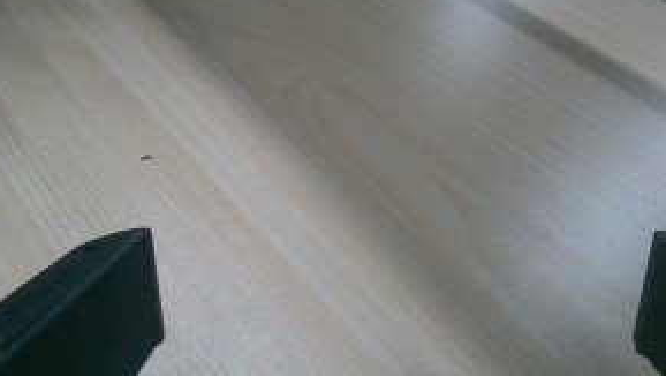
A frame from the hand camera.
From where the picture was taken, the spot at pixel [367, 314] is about 213 millimeters away.
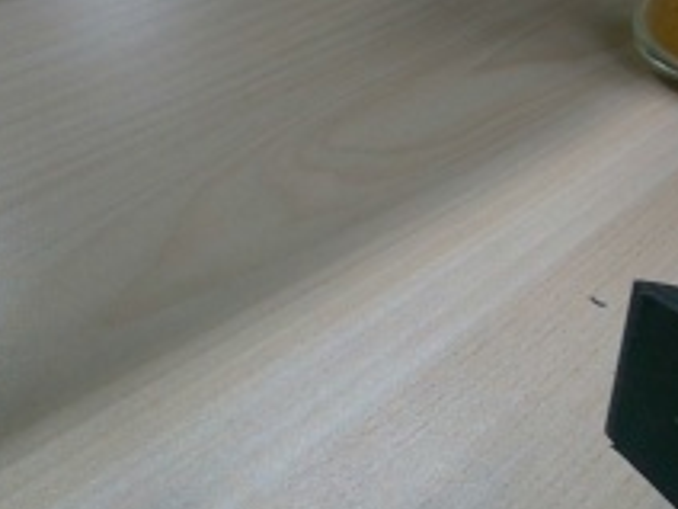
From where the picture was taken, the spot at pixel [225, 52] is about 276 millimeters away.
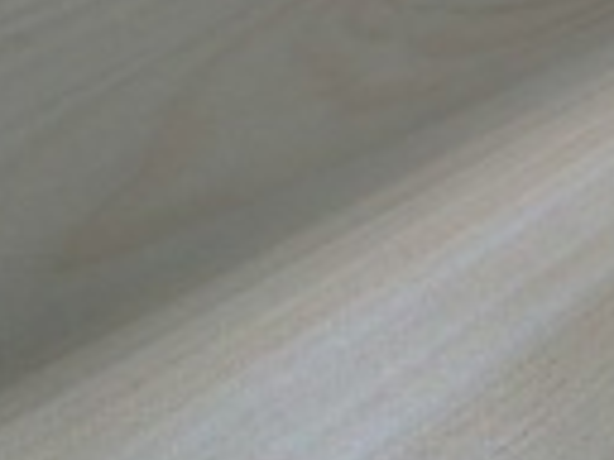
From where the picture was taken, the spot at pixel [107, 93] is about 205 millimeters away.
